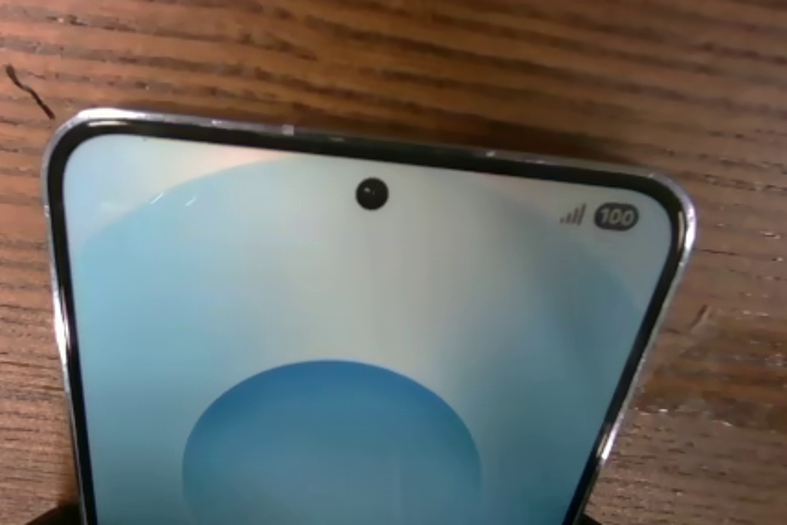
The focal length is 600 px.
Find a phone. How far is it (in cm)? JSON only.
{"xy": [358, 309], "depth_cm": 7.0}
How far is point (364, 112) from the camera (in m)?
0.07
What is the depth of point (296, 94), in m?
0.07
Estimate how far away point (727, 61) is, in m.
0.06
